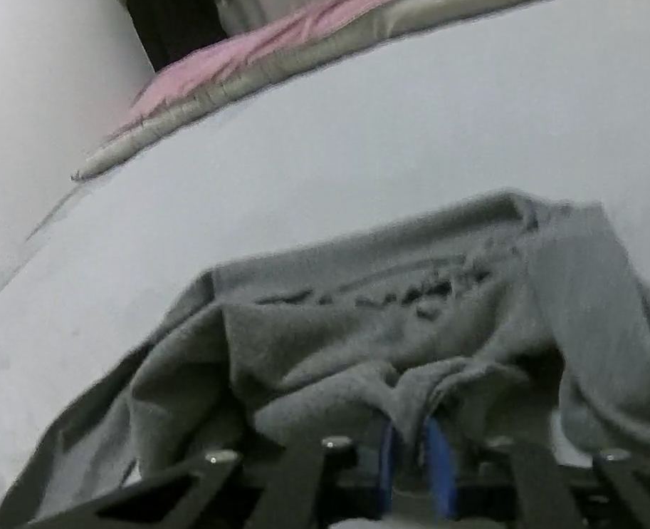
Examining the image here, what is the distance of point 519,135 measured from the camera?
1.361 feet

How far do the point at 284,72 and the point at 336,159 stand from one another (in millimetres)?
581

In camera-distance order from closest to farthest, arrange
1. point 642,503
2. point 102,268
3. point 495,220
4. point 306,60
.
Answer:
1. point 642,503
2. point 495,220
3. point 102,268
4. point 306,60

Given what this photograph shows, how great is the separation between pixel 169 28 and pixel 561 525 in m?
2.674

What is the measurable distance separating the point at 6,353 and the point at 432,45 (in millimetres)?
793

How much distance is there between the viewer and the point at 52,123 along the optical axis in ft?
6.501

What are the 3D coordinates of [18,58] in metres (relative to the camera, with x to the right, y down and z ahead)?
(-1.341, -0.870, 1.860)

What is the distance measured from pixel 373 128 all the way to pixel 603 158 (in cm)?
30.1

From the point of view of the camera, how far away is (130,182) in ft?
3.453

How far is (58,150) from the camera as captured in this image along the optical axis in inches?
78.56

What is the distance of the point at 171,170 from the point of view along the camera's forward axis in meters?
0.936

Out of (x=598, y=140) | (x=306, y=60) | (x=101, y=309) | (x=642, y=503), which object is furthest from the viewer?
(x=306, y=60)

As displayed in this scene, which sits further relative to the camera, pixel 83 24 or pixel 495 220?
pixel 83 24

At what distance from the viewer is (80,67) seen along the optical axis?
6.965 ft

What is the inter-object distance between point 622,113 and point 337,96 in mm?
482

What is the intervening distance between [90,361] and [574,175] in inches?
18.14

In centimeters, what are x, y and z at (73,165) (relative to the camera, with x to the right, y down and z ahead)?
(-108.2, -42.1, 205.1)

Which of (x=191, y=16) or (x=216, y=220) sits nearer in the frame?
(x=216, y=220)

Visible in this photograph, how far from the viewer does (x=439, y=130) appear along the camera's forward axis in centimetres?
49.9

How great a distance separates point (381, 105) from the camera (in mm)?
637

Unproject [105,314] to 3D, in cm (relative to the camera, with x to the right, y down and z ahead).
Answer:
(-25.1, 5.2, 56.1)

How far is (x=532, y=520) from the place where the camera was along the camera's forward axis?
64mm

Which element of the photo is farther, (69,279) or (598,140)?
(69,279)
